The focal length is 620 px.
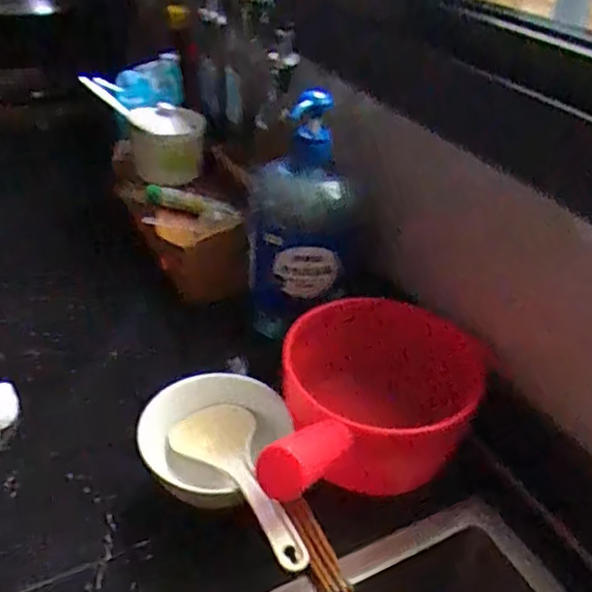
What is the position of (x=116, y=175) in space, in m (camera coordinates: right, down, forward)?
(-0.280, -0.188, 0.972)

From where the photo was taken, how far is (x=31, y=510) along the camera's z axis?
0.520 m

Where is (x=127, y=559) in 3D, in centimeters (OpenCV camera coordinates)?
(-13.2, 20.5, 48.6)

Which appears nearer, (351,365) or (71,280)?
(351,365)

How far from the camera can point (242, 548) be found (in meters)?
0.495

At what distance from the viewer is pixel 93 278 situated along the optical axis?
828mm

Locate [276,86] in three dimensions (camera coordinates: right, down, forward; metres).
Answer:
(-0.023, -0.240, 0.714)

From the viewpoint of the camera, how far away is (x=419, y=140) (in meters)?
0.621

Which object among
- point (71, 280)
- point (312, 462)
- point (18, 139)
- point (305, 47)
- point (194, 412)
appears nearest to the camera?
point (312, 462)

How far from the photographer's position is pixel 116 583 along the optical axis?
471 millimetres

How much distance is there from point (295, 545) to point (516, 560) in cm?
24.4

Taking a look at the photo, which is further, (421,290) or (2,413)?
(421,290)

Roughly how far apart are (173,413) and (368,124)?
0.332 meters

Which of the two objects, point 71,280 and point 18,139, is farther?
point 18,139

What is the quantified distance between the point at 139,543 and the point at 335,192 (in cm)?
37.9

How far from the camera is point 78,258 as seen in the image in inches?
31.97

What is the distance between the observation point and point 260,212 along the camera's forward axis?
2.118ft

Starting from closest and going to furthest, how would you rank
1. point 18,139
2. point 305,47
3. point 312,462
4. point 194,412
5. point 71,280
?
point 312,462 < point 194,412 < point 305,47 < point 71,280 < point 18,139

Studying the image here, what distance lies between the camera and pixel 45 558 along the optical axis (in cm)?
48.9

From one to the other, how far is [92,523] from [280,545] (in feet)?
0.618

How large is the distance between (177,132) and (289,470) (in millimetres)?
561

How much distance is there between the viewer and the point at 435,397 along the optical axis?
2.166 ft

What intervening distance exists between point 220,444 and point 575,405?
436 millimetres
